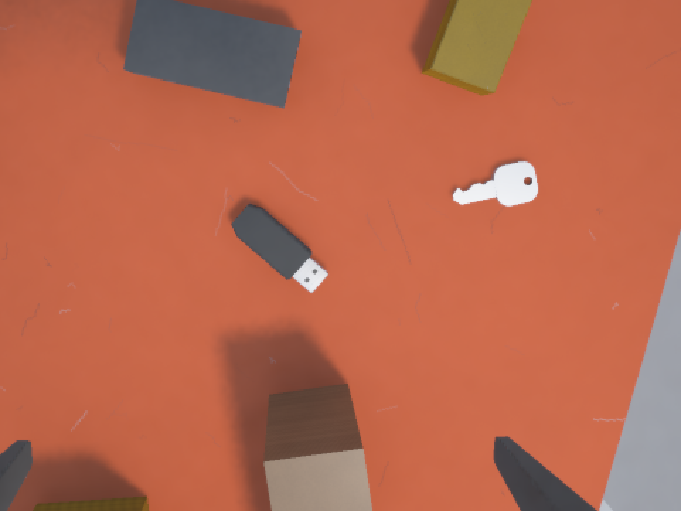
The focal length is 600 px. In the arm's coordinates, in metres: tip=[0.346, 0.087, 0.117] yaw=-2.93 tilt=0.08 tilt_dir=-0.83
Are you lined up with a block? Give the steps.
Block: at (317, 469)
Spot straight below the gripper: (278, 274)
Offset right in the picture ≈ 0.017 m
Offset up in the picture ≈ -0.061 m
Picture right, in the arm's axes = (cos(yaw), sin(yaw)) = (cos(-2.93), sin(-2.93)) = (-0.978, -0.210)
Picture up, in the arm's axes = (-sin(yaw), cos(yaw)) = (0.210, -0.978)
Move = offset right * picture right + offset up * picture up = 0.017 * (-0.978, -0.210) + (-0.061) * (0.210, -0.978) = (-0.029, 0.056) m
Goal = tip + move = (0.346, 0.087) + (-0.029, 0.056) = (0.317, 0.143) m
Distance to move = sqrt((-0.029)^2 + 0.056^2) = 0.063 m
Lined up (within 0.02 m)? 0.063 >= 0.02, so no
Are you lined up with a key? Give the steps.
Key: at (503, 186)
Spot straight below the gripper: (278, 274)
Offset right in the picture ≈ 0.101 m
Offset up in the picture ≈ 0.043 m
Picture right, in the arm's axes = (cos(yaw), sin(yaw)) = (cos(-2.93), sin(-2.93)) = (-0.978, -0.210)
Picture up, in the arm's axes = (-sin(yaw), cos(yaw)) = (0.210, -0.978)
Move = offset right * picture right + offset up * picture up = 0.101 * (-0.978, -0.210) + 0.043 * (0.210, -0.978) = (-0.090, -0.063) m
Goal = tip + move = (0.346, 0.087) + (-0.090, -0.063) = (0.256, 0.024) m
Distance to move = sqrt((-0.090)^2 + (-0.063)^2) = 0.110 m
Lined up (within 0.02 m)? 0.110 >= 0.02, so no
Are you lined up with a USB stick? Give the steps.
USB stick: at (278, 247)
Spot straight below the gripper: (278, 274)
Offset right in the picture ≈ 0.000 m
Offset up in the picture ≈ 0.014 m
Picture right, in the arm's axes = (cos(yaw), sin(yaw)) = (cos(-2.93), sin(-2.93)) = (-0.978, -0.210)
Picture up, in the arm's axes = (-sin(yaw), cos(yaw)) = (0.210, -0.978)
Move = offset right * picture right + offset up * picture up = 0.000 * (-0.978, -0.210) + 0.014 * (0.210, -0.978) = (0.003, -0.014) m
Goal = tip + move = (0.346, 0.087) + (0.003, -0.014) = (0.349, 0.073) m
Distance to move = sqrt(0.003^2 + (-0.014)^2) = 0.014 m
Lined up (within 0.02 m)? 0.014 < 0.02, so yes
